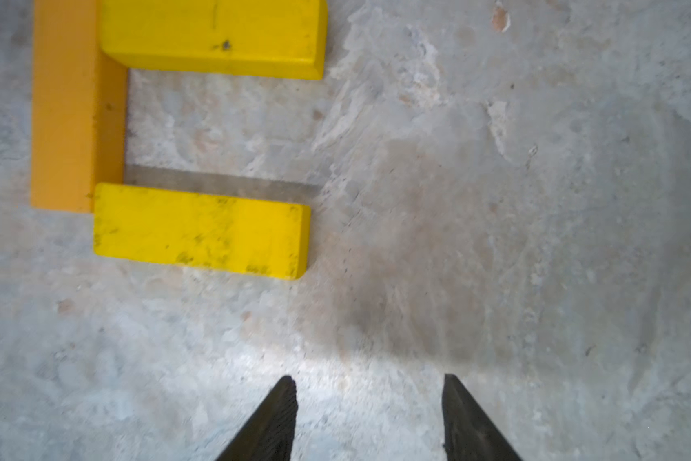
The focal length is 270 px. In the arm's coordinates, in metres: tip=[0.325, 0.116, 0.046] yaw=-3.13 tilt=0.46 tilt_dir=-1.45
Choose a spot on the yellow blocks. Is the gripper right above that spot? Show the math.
Yellow blocks: pixel (201, 230)
Spot straight below the gripper: (370, 344)
Gap right in the picture ≈ -0.071 m
Gap up in the picture ≈ 0.050 m
Picture right, in the arm's axes = (cos(yaw), sin(yaw)) = (cos(-3.13), sin(-3.13)) = (-1.000, -0.012)
Picture up, in the arm's axes = (-sin(yaw), cos(yaw)) = (0.012, -1.000)
Move = gap right · picture right + gap up · picture up = -0.071 · (-1.000, -0.012) + 0.050 · (0.012, -1.000) = (0.072, -0.049) m
Goal = tip + move = (0.325, 0.116) + (0.072, -0.049) = (0.397, 0.067) m
Length of the move = √(0.072² + (-0.049)²) = 0.087 m
Lined up (within 0.02 m)? 0.087 ≥ 0.02, so no
